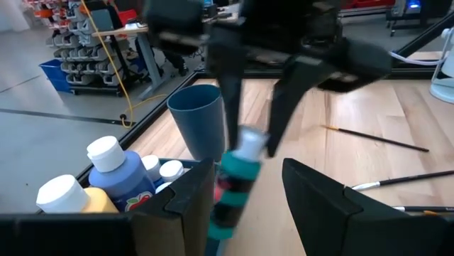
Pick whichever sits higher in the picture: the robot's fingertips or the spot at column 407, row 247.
the robot's fingertips
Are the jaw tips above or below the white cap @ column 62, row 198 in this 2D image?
above
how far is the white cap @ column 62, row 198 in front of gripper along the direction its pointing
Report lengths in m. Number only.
0.038
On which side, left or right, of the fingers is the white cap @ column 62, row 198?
left
